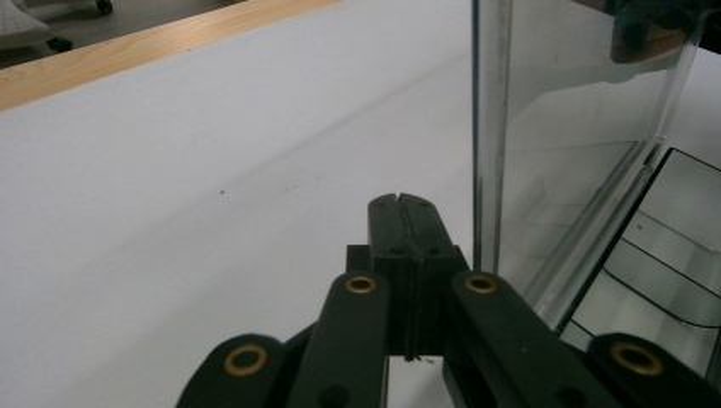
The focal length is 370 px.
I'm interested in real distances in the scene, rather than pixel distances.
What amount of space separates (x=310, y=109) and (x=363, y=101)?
4.0 cm

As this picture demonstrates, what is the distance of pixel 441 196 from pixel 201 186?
0.461 ft

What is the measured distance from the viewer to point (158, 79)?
27.4 centimetres

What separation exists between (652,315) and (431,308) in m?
0.17

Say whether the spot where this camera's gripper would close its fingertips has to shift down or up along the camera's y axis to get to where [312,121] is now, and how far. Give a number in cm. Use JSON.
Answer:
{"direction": "up", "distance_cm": 6.5}

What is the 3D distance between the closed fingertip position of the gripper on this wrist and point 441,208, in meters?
0.11

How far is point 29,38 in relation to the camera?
123.6 cm

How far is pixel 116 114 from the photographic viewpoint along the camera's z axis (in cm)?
24.5

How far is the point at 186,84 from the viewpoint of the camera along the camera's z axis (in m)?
0.27

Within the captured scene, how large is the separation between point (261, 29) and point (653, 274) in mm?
343

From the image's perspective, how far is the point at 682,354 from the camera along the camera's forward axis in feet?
0.55

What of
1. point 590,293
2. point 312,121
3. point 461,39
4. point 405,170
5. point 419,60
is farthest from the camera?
point 461,39

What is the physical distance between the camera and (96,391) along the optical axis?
0.469 ft

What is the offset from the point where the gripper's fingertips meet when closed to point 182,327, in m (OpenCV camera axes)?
(-0.088, 0.047, 0.048)

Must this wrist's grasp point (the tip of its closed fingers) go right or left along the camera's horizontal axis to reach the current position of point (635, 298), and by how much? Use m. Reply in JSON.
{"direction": "right", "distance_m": 0.129}

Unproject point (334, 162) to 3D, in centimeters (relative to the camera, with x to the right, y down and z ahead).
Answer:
(-1.7, -2.6, 23.3)

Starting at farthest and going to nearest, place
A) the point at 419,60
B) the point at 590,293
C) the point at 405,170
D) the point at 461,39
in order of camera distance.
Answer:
1. the point at 461,39
2. the point at 419,60
3. the point at 405,170
4. the point at 590,293

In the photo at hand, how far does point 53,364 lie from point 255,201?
0.363 ft

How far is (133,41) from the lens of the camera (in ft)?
1.12

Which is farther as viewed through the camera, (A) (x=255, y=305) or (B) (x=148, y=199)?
(B) (x=148, y=199)

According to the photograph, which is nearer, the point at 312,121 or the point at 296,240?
the point at 296,240

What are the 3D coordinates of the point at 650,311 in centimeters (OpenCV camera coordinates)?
(14.3, 5.3, 18.1)

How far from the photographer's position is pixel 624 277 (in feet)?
0.63

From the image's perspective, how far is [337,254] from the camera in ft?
0.62

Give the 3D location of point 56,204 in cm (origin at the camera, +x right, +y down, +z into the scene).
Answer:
(-16.3, 0.0, 19.7)

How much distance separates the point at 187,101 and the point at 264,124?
6.1 centimetres

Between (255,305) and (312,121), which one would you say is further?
(312,121)
